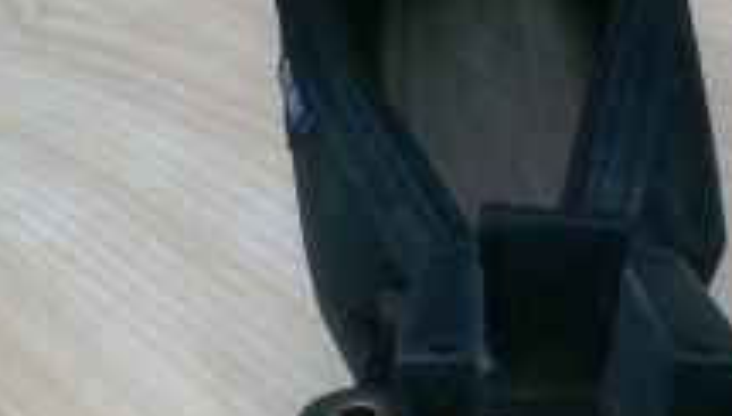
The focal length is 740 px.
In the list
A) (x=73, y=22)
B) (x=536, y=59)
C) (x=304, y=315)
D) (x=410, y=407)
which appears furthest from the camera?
(x=73, y=22)

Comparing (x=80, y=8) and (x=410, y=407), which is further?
(x=80, y=8)

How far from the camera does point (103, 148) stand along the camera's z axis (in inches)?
9.89

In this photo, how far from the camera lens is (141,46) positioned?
0.951ft

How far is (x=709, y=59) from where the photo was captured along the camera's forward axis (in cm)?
23.1

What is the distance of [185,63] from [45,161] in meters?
0.058

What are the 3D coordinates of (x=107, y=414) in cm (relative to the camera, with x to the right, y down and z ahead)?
(-6.0, 4.9, 18.1)

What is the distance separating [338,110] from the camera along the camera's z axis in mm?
132

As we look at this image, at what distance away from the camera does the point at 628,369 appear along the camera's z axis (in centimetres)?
8.4

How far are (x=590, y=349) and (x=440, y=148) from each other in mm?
135

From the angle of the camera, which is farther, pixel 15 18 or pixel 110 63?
pixel 15 18

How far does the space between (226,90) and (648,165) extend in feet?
0.594

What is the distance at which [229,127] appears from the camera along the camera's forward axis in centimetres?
24.8

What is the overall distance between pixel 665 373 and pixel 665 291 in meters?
0.014

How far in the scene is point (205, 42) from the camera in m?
0.284

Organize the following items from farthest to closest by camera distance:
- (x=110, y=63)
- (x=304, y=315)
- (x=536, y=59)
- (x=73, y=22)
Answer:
(x=73, y=22) → (x=110, y=63) → (x=536, y=59) → (x=304, y=315)

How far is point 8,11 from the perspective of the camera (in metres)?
0.322

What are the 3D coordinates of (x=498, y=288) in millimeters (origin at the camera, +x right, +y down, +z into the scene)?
(17, 10, 94)

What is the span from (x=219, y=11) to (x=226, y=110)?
0.062m

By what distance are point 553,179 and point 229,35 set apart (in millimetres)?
138

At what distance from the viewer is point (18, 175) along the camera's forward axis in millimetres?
249

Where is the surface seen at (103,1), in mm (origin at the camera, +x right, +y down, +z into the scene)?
(-101, -80, 316)

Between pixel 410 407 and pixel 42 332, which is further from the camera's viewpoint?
pixel 42 332
